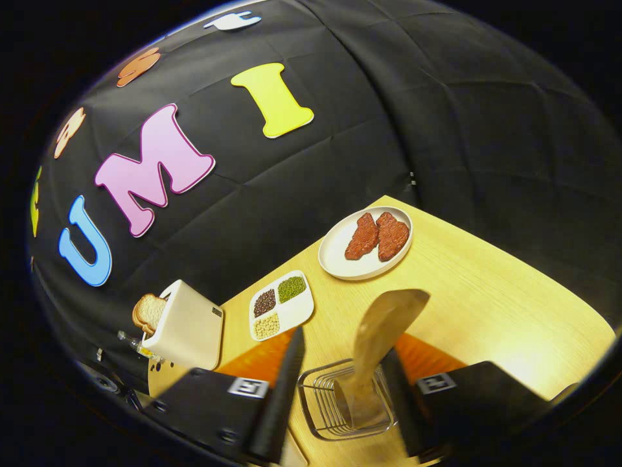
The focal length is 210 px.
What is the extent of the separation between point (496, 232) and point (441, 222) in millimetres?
523

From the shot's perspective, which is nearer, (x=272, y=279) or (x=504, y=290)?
(x=504, y=290)

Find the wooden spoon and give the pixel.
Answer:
[381,327]

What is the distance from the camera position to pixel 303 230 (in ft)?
2.16

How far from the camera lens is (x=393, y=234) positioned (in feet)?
1.18

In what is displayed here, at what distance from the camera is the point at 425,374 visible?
0.06m

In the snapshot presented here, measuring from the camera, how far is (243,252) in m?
0.61

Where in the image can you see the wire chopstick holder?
[321,410]

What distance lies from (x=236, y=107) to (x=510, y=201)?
0.95 meters

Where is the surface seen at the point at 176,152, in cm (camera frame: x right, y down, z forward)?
(-38.8, -25.6, 45.3)

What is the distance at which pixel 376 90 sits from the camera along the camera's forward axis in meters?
0.57

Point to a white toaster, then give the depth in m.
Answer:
[187,329], 0.335 m

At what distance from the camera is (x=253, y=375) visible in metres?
0.08

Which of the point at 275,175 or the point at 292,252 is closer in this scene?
the point at 275,175

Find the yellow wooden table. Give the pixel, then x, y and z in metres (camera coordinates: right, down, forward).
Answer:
[503, 305], at (0.239, 0.103, 0.160)

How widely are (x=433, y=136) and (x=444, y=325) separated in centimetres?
67.7

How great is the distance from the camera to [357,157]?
640 mm

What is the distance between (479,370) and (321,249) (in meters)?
0.40

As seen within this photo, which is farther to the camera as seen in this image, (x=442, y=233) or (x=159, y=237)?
(x=159, y=237)

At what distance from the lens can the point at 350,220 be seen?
1.572 feet

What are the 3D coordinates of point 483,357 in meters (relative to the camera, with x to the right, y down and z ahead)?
(0.188, 0.160, 0.131)
